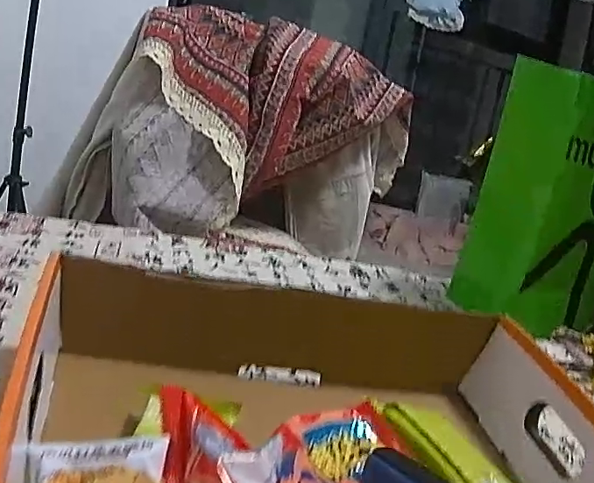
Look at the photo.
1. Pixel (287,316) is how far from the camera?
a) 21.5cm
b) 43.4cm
b) 43.4cm
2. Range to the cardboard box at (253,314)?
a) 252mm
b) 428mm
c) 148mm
b) 428mm
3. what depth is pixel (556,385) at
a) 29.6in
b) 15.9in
b) 15.9in
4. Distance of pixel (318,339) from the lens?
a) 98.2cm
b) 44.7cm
b) 44.7cm
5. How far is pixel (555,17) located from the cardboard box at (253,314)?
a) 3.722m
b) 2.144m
a) 3.722m
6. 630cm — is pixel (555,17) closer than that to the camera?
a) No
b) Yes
b) Yes
